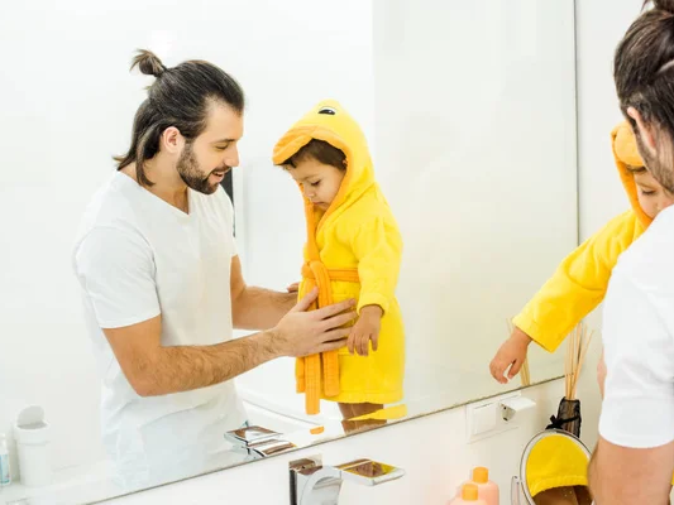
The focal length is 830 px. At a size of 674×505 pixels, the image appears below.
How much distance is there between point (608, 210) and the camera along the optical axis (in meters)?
1.77

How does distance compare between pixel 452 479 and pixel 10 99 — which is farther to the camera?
pixel 452 479

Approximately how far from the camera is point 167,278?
43.3 inches

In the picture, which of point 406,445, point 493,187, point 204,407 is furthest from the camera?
point 493,187

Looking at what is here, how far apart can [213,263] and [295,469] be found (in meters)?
0.34

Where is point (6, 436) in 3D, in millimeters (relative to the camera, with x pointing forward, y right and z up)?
(963, -387, -216)

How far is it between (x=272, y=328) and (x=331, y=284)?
124 mm

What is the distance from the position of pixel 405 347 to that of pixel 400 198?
0.83 ft

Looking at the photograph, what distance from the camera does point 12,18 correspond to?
951 mm

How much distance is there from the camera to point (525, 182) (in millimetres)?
1738

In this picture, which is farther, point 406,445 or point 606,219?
point 606,219

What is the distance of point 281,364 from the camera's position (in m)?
1.23

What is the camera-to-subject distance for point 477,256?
5.46 feet

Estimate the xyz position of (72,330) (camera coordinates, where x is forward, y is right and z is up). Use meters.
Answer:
(1.01, -0.32, -0.10)

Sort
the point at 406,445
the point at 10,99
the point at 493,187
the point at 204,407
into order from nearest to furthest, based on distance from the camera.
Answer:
1. the point at 10,99
2. the point at 204,407
3. the point at 406,445
4. the point at 493,187

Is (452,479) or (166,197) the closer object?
(166,197)

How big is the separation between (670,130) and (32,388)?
78cm

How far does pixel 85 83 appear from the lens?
100 cm

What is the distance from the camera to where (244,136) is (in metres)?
1.15

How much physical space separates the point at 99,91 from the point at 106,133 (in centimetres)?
5

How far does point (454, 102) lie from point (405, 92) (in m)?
0.16

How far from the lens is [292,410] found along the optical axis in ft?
4.09

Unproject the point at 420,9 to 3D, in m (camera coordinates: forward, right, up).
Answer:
(1.47, 0.15, 0.43)
